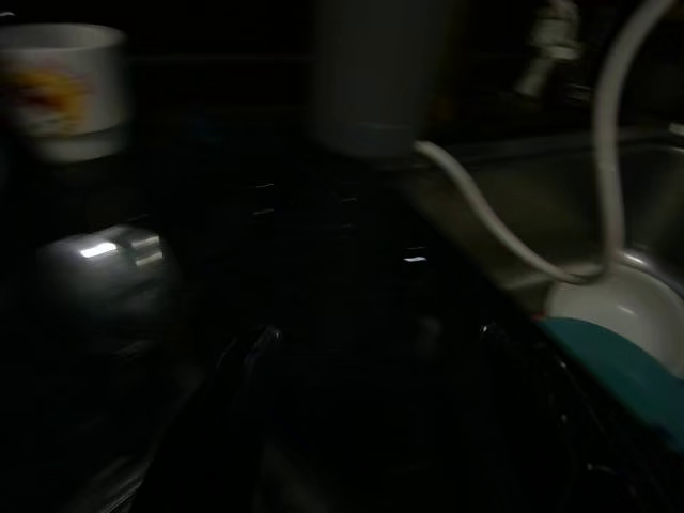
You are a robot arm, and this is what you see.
For this image, determine the depth of the surface at (x=77, y=179). (Unit: inches) 12.7 inches
Which sits in front relative to the camera, the surface at (x=41, y=109) or the surface at (x=545, y=29)? The surface at (x=41, y=109)
Compute the depth of the surface at (x=397, y=343) in camera coordinates. (Unit: inches) 7.9 inches
How far off is the surface at (x=100, y=79) from whoever took this picture, in inches? 13.2 inches
